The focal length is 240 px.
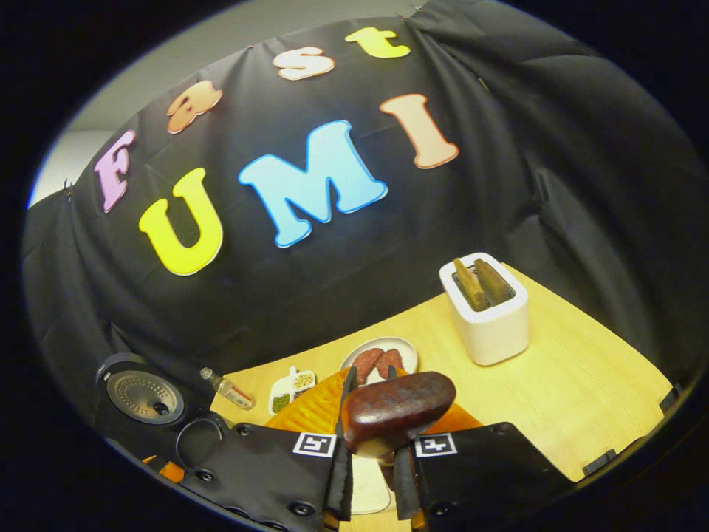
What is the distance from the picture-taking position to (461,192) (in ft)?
2.257

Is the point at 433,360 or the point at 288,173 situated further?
the point at 288,173

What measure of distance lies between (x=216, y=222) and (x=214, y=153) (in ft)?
0.799

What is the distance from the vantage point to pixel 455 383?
39.2 centimetres

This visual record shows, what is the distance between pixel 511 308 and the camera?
1.035ft

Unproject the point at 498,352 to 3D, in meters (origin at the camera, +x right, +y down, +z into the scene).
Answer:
(0.261, 0.180, 0.348)

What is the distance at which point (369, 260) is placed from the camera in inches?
28.02

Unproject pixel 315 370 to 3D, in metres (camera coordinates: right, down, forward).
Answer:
(-0.118, 0.344, 0.626)

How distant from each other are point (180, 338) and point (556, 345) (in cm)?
114.0

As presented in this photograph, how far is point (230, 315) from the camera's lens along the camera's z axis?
69.6 centimetres

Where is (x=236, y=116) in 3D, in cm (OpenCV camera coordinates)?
(-36.7, -50.9, 50.7)

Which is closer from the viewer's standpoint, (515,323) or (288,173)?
(515,323)

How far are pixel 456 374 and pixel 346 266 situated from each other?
45.6 centimetres

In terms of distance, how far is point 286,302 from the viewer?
71.5cm

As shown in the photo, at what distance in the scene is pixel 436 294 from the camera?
2.575 ft

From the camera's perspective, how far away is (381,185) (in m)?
0.640

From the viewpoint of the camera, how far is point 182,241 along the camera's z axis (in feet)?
1.963

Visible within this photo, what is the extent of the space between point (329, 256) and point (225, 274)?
13.04 inches

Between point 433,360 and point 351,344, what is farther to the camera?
point 351,344

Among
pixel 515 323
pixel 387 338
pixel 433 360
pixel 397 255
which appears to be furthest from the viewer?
pixel 397 255

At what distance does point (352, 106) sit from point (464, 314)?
68.5cm

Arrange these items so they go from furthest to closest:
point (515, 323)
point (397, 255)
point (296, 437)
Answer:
point (397, 255), point (515, 323), point (296, 437)

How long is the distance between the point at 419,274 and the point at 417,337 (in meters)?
0.258
